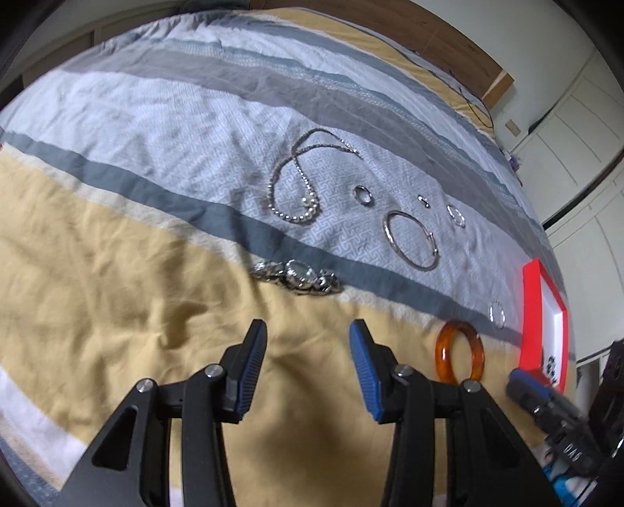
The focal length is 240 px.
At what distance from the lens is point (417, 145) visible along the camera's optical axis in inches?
12.91

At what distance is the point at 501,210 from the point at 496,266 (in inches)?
8.20

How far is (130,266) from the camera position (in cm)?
12.1

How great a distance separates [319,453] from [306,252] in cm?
13.6

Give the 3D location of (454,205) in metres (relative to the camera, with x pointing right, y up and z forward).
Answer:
(0.207, 0.081, 0.289)

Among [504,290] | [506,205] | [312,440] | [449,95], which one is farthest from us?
[449,95]

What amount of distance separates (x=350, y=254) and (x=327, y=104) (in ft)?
0.820

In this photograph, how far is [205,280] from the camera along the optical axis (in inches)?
5.43

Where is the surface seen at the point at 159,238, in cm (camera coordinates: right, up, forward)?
(-9.9, 1.6, 13.6)

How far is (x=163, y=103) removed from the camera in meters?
0.195

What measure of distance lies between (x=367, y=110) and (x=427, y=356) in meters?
0.361

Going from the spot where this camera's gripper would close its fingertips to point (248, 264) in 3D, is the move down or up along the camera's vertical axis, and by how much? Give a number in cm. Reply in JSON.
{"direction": "up", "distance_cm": 3.4}

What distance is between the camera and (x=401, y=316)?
173mm

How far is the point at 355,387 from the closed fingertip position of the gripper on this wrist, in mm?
55

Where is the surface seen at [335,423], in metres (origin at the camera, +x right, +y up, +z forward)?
(0.016, -0.097, 0.121)

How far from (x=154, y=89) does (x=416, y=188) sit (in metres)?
0.370

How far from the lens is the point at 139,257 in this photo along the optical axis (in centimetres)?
12.6

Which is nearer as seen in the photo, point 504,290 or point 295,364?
point 295,364

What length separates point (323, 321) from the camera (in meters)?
0.152

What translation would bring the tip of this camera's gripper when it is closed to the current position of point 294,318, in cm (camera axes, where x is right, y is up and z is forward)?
(-0.9, 0.0, 1.7)

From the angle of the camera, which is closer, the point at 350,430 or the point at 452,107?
the point at 350,430

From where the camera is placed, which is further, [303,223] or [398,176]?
[398,176]

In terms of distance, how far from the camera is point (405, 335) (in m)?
0.166

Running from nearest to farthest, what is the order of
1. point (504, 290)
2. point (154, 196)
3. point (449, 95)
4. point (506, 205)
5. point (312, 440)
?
point (312, 440) < point (154, 196) < point (504, 290) < point (506, 205) < point (449, 95)

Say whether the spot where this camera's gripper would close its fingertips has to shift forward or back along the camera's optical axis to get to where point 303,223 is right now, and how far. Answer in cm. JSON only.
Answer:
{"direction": "forward", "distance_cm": 5.1}

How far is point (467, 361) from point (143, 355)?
0.847 feet

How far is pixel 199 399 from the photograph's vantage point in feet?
0.195
